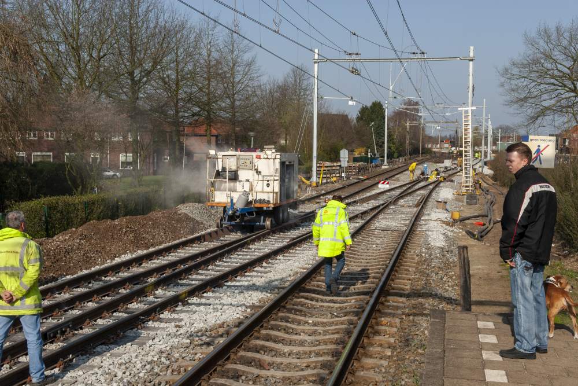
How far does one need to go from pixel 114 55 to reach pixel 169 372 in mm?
22259

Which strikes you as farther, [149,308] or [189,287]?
[189,287]

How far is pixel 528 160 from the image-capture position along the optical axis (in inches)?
197

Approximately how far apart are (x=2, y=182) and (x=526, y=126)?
91.9ft

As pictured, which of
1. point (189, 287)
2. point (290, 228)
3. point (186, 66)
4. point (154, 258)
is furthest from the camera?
point (186, 66)

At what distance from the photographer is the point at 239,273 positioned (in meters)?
10.4

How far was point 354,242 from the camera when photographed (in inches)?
556

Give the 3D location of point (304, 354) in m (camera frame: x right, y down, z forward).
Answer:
(0.20, 2.00, 6.09)

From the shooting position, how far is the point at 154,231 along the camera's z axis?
14883 mm

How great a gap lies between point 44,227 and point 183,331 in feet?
28.7

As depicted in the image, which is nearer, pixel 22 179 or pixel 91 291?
pixel 91 291

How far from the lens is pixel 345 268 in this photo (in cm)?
1090

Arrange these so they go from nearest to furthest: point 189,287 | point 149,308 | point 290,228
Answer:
point 149,308 < point 189,287 < point 290,228

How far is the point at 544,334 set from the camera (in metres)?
5.14

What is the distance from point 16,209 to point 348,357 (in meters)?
11.0

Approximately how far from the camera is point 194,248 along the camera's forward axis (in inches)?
528

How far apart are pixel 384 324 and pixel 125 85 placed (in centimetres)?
2174

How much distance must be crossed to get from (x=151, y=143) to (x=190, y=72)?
198 inches

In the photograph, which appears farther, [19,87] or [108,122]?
[108,122]

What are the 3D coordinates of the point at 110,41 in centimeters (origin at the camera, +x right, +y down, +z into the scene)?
(-882, -749, 2430)

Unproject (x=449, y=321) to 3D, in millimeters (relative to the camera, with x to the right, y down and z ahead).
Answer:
(2127, 1702, 6516)

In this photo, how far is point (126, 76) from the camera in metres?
25.3

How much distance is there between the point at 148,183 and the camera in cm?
2798
